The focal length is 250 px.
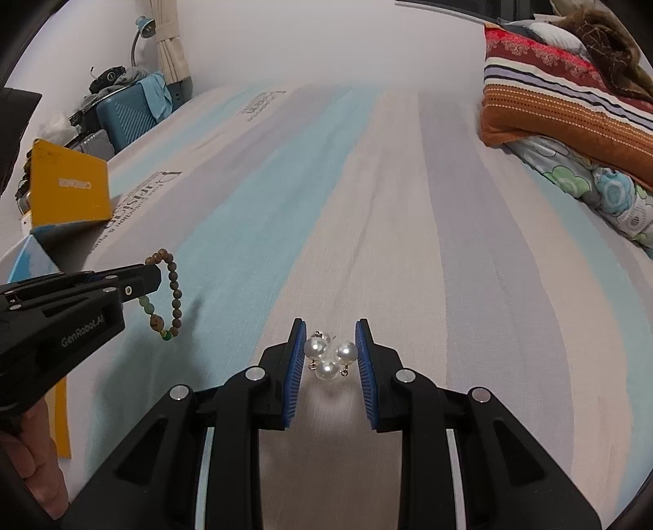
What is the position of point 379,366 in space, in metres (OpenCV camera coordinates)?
(0.016, 0.035, 0.083)

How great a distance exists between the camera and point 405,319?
206 millimetres

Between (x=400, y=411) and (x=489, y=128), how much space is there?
0.73 meters

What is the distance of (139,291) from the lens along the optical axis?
12.0cm

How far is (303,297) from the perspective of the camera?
0.22 metres

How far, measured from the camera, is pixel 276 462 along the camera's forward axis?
129mm

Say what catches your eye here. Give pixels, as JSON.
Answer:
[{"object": "bracelet", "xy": [172, 292]}]

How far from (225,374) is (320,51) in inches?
43.61

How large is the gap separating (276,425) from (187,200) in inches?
15.35

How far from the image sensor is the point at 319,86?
798 mm

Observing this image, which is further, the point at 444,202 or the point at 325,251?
the point at 444,202

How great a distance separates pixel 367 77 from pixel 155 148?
82.0cm

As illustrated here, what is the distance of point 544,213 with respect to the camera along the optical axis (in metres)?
0.34

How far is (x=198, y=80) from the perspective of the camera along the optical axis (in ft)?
2.80

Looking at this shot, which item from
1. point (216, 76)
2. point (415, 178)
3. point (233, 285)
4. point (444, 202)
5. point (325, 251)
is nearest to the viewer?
point (233, 285)

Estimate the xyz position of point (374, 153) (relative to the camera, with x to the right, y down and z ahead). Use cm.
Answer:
(7.7, -21.4, 44.3)

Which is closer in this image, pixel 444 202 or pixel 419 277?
pixel 419 277

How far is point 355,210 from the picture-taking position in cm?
31.6
